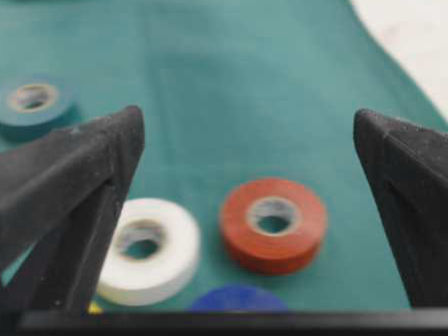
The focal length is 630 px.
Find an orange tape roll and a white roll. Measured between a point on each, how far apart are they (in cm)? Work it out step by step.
Orange tape roll: pixel (272, 217), depth: about 47.7 cm
White roll: pixel (131, 280), depth: about 41.0 cm
Gap across the image: about 9.8 cm
Depth gap = 47.7 - 41.0 = 6.7 cm
Distance = sqrt(gap across the image^2 + depth gap^2) = sqrt(9.8^2 + 6.7^2) = 11.9 cm
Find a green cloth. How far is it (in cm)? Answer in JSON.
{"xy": [248, 61], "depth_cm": 63.4}
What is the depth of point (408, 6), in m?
2.37
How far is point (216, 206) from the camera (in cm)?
48.6
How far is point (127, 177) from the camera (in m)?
0.15
